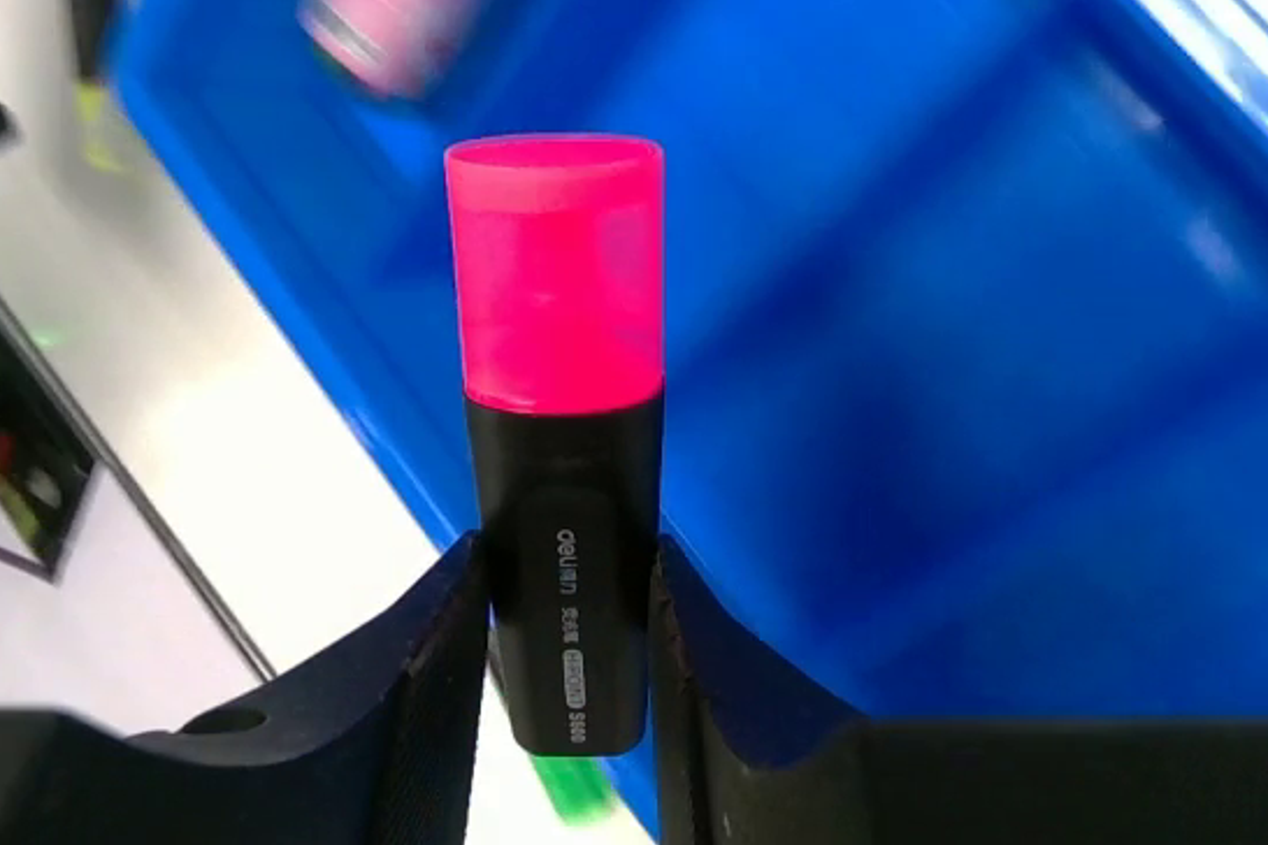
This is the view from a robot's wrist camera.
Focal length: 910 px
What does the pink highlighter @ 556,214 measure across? 2.6 cm.
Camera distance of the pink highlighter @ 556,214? 10.4 cm.
